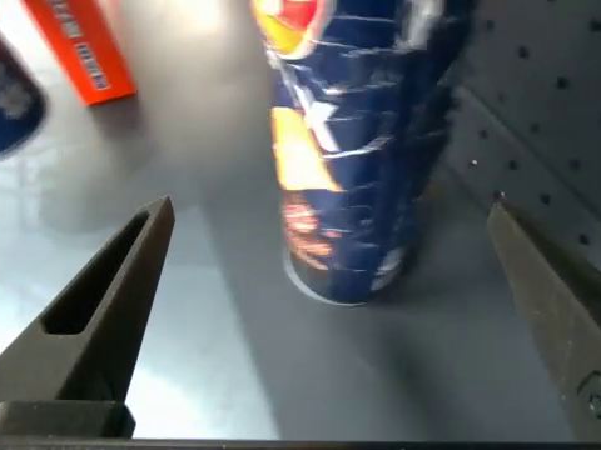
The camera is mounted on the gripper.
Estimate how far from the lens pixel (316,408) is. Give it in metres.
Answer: approximately 0.198m
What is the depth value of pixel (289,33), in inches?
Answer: approximately 4.5in
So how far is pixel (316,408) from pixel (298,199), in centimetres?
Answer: approximately 10.4cm
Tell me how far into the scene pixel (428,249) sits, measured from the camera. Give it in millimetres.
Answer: approximately 243mm
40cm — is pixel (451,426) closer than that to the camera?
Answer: yes
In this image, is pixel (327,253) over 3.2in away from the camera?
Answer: yes
